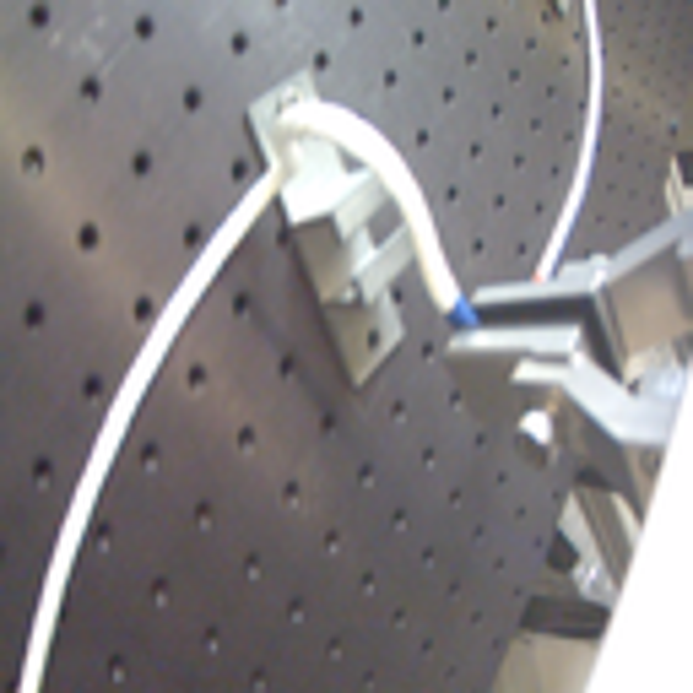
Of the spot at pixel 159,641 and the spot at pixel 332,67, the camera is farther from the spot at pixel 332,67.
The clip at 338,219 lies at a distance from the spot at pixel 105,641 of about 125 mm.
The picture puts the clip at 338,219 at a depth of 176 mm.
